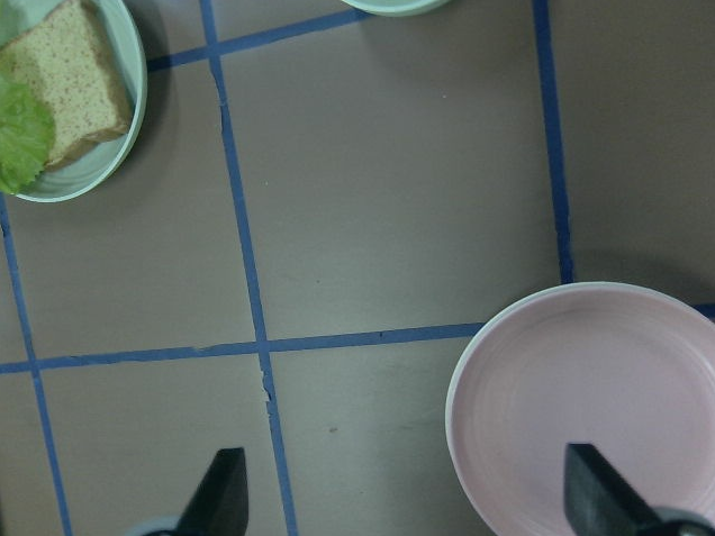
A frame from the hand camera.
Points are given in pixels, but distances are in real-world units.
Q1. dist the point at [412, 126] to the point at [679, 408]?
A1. The distance of the point at [412, 126] from the point at [679, 408] is about 27.0 cm.

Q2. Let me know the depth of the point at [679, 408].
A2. In this image, the depth of the point at [679, 408] is roughly 35.1 cm.

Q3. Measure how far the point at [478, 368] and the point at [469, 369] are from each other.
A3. The distance from the point at [478, 368] to the point at [469, 369] is 0.9 cm.

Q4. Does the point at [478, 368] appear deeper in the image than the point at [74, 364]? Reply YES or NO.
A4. NO

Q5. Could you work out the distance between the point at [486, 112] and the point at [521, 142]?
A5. Straight-line distance, the point at [486, 112] to the point at [521, 142]: 3.2 cm.

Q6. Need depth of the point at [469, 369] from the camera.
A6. In camera coordinates, the point at [469, 369] has a depth of 36.8 cm.

